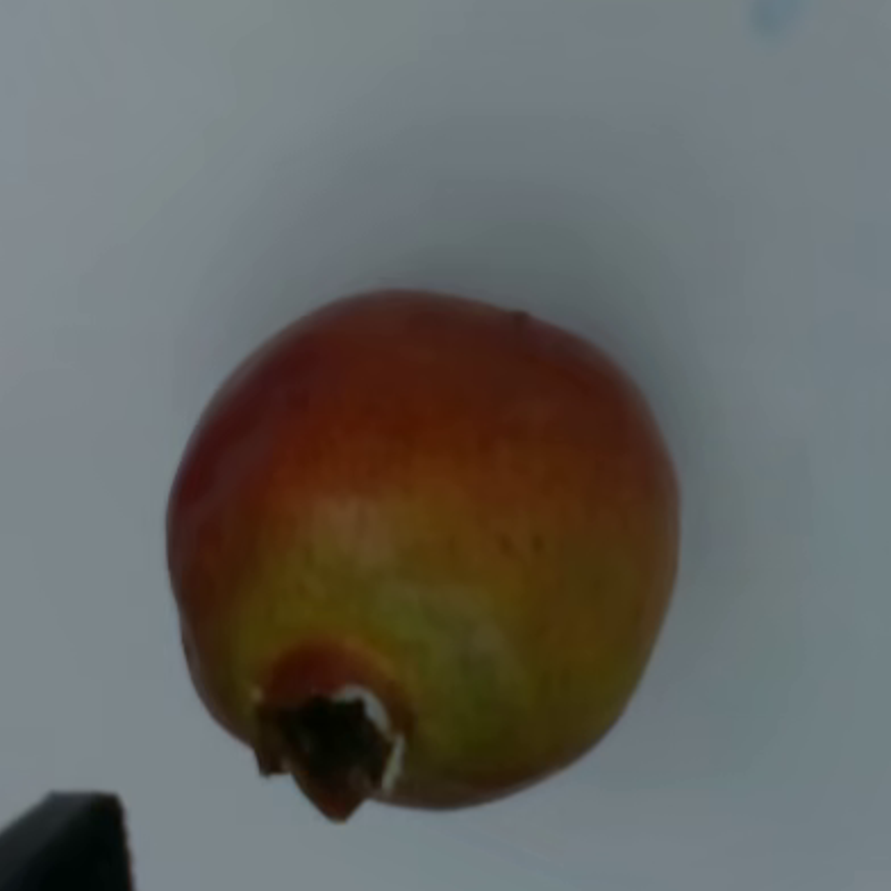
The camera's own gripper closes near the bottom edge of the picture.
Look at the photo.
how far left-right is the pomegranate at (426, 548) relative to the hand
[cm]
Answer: About 2.2cm left, I think.
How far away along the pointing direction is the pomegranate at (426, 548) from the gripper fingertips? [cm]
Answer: Roughly 6.4cm.
